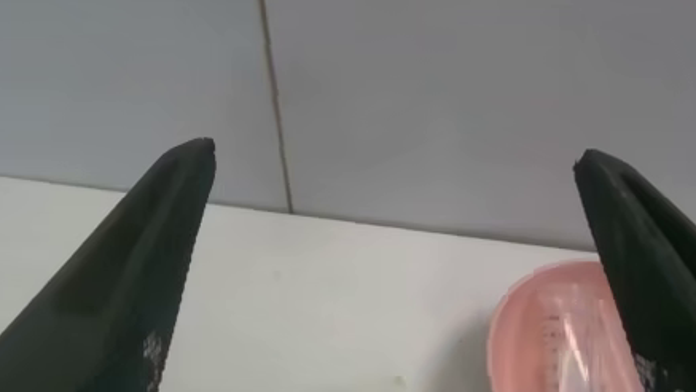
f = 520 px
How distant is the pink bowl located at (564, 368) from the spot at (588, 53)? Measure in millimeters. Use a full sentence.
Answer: The spot at (588, 53) and the pink bowl located at (564, 368) sit about 194 mm from each other.
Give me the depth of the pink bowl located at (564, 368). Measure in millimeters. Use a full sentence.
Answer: From the viewpoint of this photo, the pink bowl located at (564, 368) is 326 mm away.
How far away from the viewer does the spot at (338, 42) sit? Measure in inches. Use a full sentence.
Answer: From where the picture was taken, the spot at (338, 42) is about 12.5 in away.
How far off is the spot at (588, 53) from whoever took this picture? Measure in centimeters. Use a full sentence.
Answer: The spot at (588, 53) lies at roughly 29.3 cm from the camera.
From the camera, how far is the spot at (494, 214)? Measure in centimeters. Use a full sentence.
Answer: The camera sees the spot at (494, 214) at a depth of 40.4 cm.
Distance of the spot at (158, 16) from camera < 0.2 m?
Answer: no
